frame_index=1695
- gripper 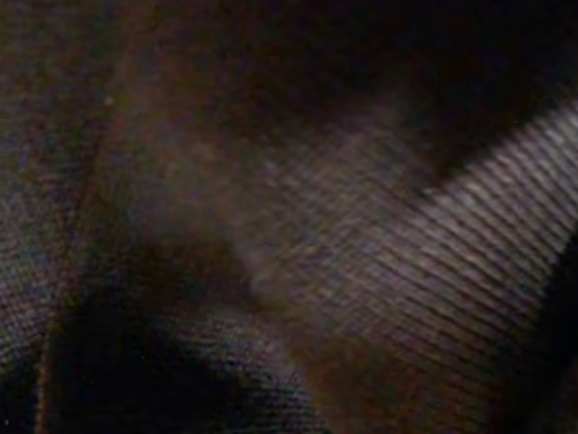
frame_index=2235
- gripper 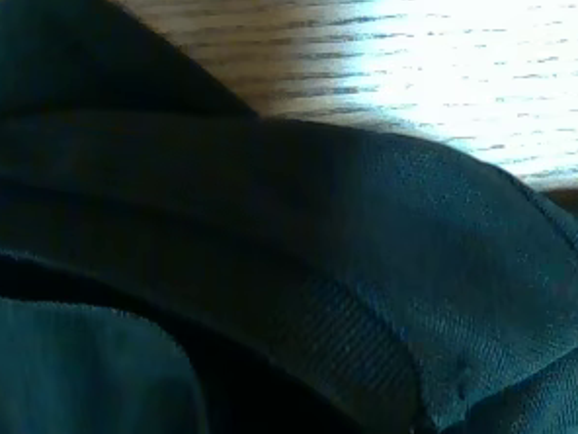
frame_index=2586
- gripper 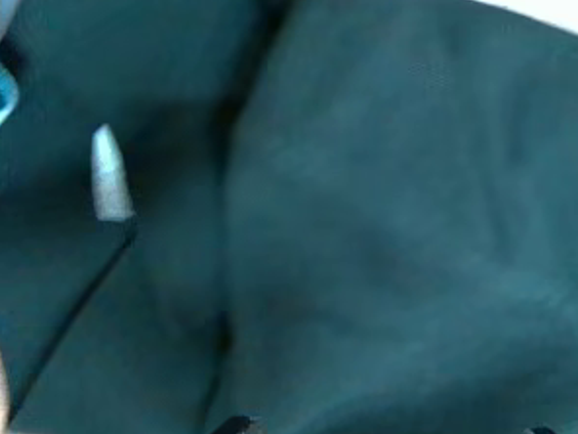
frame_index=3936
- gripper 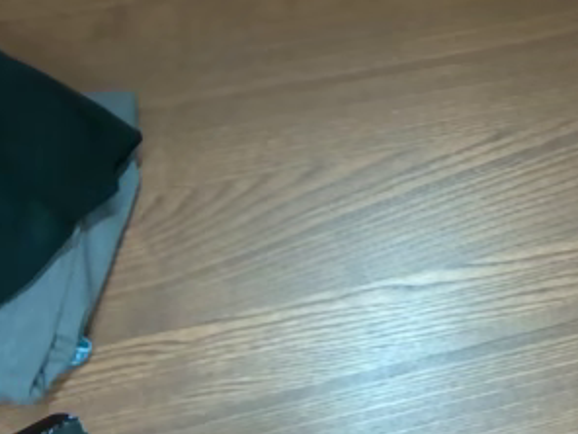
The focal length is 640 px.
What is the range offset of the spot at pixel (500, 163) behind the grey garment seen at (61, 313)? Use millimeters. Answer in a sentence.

Compared with the grey garment seen at (61, 313), the spot at pixel (500, 163) is farther from the lens by 93 mm.

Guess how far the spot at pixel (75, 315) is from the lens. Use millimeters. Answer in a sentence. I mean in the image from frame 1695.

The distance between the camera and the spot at pixel (75, 315) comes out to 100 mm.

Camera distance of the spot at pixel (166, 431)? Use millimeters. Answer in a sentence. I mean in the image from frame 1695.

The depth of the spot at pixel (166, 431) is 99 mm.

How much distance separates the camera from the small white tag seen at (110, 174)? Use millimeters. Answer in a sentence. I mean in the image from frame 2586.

The picture puts the small white tag seen at (110, 174) at a depth of 221 mm.

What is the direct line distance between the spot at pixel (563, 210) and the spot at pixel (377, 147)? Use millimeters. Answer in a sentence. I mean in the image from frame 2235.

Taking depth into account, the spot at pixel (563, 210) and the spot at pixel (377, 147) are 55 mm apart.

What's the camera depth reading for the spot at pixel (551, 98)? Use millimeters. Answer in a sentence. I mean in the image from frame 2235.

The spot at pixel (551, 98) appears at a camera distance of 162 mm.

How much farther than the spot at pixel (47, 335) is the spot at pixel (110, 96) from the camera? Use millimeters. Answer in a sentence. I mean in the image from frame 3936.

Seen from the camera, the spot at pixel (110, 96) lies further off than the spot at pixel (47, 335) by about 121 mm.

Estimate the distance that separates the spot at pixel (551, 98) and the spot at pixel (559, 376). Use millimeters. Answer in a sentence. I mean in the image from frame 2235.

In the real scene, the spot at pixel (551, 98) and the spot at pixel (559, 376) are separated by 76 mm, point to point.

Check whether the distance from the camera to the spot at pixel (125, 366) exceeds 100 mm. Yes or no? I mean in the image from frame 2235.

yes

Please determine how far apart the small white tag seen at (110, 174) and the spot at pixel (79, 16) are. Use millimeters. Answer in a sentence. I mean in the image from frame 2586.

The estimated distance from the spot at pixel (79, 16) to the small white tag seen at (110, 174) is 50 mm.

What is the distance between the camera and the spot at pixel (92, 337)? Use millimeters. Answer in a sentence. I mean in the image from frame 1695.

The estimated depth of the spot at pixel (92, 337) from the camera is 100 mm.

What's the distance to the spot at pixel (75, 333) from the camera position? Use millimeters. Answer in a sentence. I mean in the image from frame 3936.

The camera sees the spot at pixel (75, 333) at a depth of 496 mm.

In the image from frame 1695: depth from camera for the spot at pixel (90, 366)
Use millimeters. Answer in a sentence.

The camera depth at the spot at pixel (90, 366) is 99 mm.

